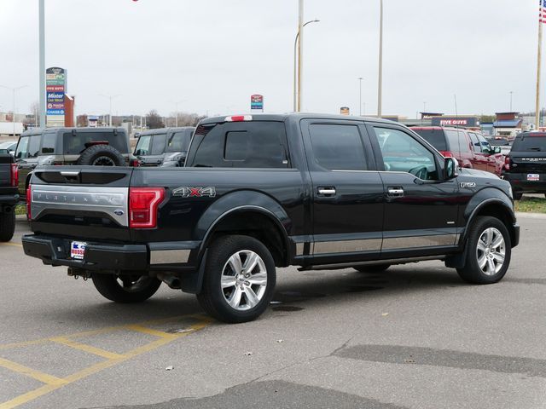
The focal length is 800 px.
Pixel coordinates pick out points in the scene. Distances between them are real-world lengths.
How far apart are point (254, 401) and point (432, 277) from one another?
5.49 metres

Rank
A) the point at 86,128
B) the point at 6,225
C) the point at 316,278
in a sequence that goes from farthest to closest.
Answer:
the point at 86,128 → the point at 6,225 → the point at 316,278

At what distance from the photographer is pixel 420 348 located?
20.3 feet

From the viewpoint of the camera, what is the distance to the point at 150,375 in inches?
215

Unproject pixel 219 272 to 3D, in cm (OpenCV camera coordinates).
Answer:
(-46, 58, 687)

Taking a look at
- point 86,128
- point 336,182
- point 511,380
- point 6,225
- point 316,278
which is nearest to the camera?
point 511,380

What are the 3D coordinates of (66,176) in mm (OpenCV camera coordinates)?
(-1815, -244, 7051)

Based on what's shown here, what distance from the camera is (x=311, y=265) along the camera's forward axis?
306 inches

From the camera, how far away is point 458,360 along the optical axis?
5.86 meters

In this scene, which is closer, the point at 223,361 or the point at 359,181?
the point at 223,361

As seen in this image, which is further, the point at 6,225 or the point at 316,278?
the point at 6,225

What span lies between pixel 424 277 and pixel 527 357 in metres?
4.04

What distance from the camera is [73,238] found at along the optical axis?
7.04 meters

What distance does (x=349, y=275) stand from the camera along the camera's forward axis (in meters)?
10.2

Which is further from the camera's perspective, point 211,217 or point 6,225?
point 6,225

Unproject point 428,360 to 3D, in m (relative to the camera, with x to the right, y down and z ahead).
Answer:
(1.14, 1.14, 5.85)

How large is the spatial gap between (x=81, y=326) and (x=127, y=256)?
3.31 ft

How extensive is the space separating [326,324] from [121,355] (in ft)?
6.39

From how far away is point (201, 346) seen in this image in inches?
247

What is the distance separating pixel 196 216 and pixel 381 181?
2.27 m

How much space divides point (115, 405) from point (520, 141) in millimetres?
18780

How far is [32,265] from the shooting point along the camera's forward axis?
10.9m

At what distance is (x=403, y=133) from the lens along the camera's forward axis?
873 centimetres
